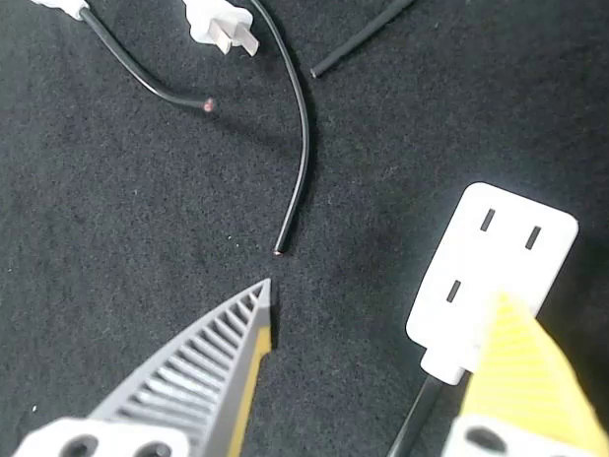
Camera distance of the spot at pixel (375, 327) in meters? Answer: approximately 0.148 m
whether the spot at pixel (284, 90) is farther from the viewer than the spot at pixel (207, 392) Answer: yes
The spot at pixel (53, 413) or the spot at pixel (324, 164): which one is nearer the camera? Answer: the spot at pixel (324, 164)
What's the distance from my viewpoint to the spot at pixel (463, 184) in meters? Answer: approximately 0.143 m
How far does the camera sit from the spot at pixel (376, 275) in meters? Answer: approximately 0.149 m
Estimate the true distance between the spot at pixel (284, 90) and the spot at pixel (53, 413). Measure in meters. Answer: approximately 0.164 m
